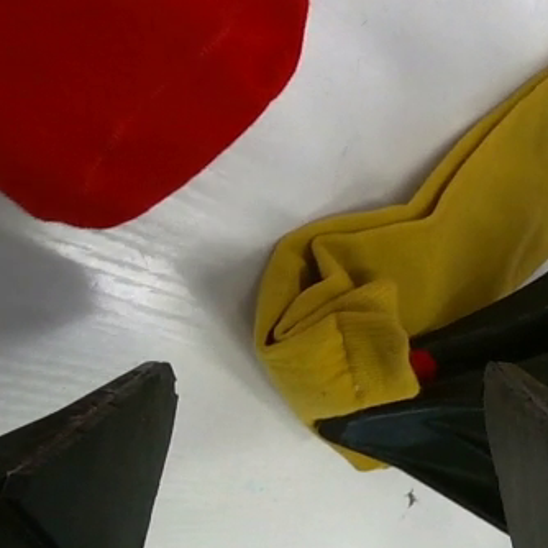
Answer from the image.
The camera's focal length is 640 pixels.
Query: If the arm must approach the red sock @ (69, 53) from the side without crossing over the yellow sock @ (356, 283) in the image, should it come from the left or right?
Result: left
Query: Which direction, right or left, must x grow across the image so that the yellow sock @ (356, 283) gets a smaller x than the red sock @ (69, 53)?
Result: left
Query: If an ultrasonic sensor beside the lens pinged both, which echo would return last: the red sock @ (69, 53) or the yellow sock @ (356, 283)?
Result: the yellow sock
